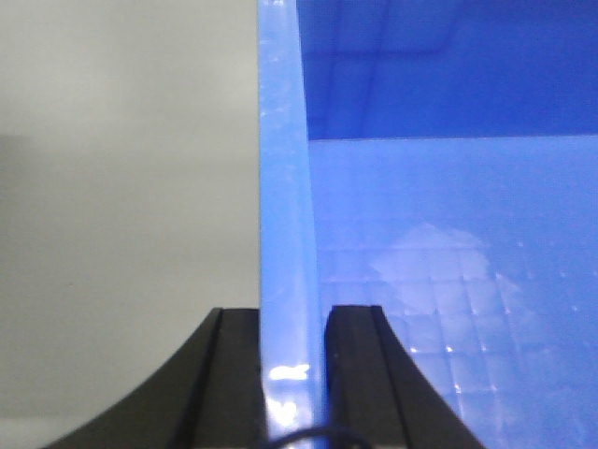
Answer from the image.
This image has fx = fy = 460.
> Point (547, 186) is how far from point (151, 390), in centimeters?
32.8 centimetres
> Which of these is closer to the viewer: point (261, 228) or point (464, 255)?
Point (261, 228)
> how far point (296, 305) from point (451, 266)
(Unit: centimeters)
21.2 centimetres
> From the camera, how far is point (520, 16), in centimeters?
27.7 centimetres
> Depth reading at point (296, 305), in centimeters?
10.3 centimetres
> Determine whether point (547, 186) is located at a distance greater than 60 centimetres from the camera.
No
